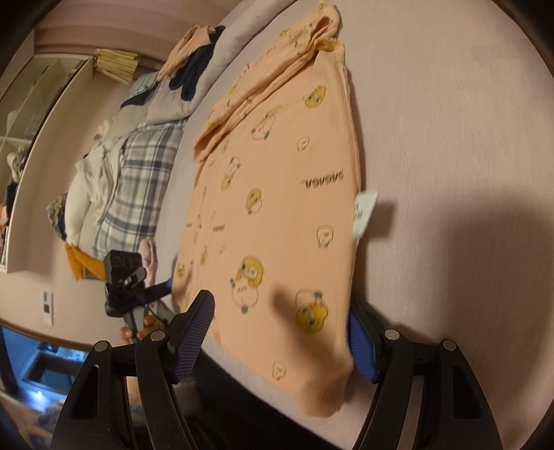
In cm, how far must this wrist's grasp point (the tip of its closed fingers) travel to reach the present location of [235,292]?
6.7

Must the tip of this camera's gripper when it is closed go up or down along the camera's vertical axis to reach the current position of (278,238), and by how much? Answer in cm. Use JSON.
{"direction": "up", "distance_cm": 3.6}

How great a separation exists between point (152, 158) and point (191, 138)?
0.246 meters

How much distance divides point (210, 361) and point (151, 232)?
65.4 centimetres

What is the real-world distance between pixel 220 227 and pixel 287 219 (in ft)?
0.374

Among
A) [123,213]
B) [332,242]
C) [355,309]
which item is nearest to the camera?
[355,309]

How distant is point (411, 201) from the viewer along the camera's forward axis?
3.43 inches

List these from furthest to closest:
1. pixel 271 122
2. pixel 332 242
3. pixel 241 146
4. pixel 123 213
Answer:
pixel 123 213, pixel 241 146, pixel 271 122, pixel 332 242

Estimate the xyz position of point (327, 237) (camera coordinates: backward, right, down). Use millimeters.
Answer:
(-117, 27, 0)

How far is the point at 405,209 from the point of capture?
89 mm

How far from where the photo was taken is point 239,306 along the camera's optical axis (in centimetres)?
17.3

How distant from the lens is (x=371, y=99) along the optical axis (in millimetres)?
113

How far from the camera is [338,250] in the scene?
10.8 centimetres

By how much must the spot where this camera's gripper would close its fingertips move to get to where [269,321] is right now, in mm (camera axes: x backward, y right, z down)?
(-12, -7, 21)

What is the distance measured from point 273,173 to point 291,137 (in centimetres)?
3.4

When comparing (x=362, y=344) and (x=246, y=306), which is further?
(x=246, y=306)

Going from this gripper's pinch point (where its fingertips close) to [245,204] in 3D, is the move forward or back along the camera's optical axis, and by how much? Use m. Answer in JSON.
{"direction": "forward", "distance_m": 0.070}

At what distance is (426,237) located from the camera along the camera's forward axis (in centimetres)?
7.9

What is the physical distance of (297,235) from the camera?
137mm

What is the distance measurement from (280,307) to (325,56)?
8.33 inches

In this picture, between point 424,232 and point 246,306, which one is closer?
point 424,232

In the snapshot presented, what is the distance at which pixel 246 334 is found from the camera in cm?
15.8

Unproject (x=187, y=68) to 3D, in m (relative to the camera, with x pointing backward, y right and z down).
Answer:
(-0.526, -0.317, -0.594)

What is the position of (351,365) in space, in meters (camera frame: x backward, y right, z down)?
(-0.087, 0.036, 0.062)

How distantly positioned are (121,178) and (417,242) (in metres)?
0.989

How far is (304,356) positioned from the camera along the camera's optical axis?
111mm

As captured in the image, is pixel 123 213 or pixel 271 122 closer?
pixel 271 122
